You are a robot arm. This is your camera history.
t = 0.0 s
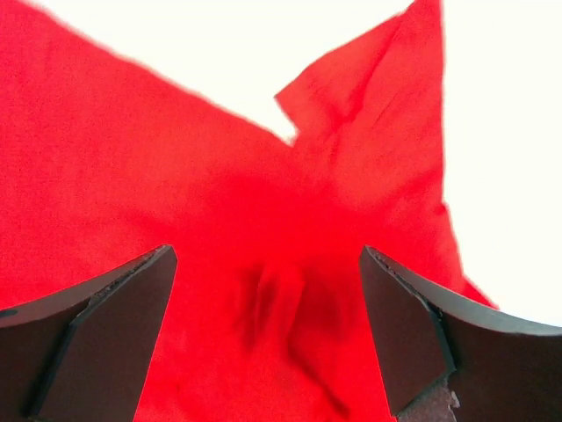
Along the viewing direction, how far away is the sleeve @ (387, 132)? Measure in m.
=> Roughly 0.239 m.
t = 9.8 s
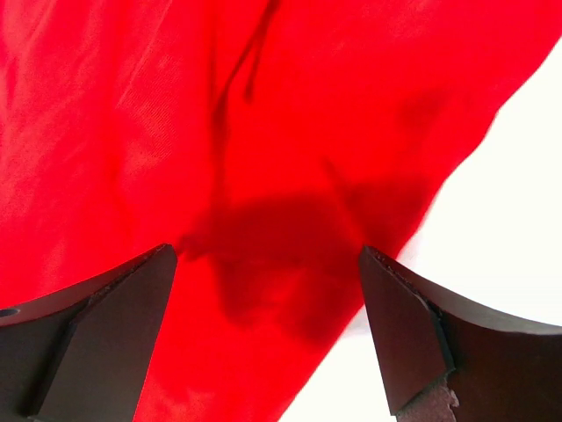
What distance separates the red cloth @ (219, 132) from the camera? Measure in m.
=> Roughly 0.152 m.
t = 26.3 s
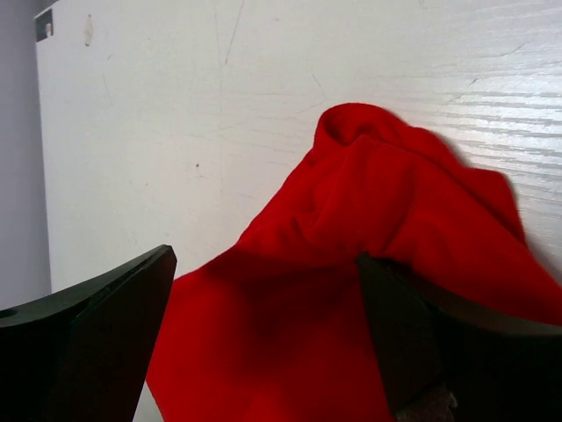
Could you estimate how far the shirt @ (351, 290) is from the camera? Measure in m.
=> Roughly 0.144 m.
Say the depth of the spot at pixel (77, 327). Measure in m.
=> Roughly 0.079 m.
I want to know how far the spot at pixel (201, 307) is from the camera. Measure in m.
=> Roughly 0.163 m.
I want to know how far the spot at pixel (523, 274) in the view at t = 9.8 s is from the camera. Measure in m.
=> Roughly 0.169 m.
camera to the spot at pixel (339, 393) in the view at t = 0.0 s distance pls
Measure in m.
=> Roughly 0.263 m.
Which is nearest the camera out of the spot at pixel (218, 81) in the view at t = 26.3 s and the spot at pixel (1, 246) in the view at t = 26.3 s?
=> The spot at pixel (218, 81) in the view at t = 26.3 s.
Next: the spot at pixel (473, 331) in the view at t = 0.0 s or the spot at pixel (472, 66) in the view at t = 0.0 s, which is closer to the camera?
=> The spot at pixel (473, 331) in the view at t = 0.0 s.
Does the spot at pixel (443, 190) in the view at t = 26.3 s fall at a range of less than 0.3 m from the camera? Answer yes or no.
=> Yes.
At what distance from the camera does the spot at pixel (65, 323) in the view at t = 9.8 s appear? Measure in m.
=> Roughly 0.075 m.
